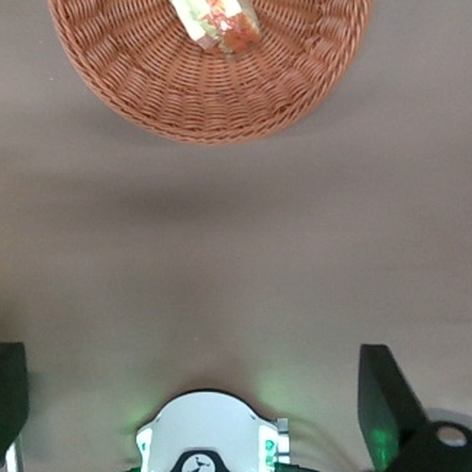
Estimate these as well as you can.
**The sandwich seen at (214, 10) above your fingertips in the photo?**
yes

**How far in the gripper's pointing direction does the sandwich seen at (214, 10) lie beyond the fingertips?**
305 mm

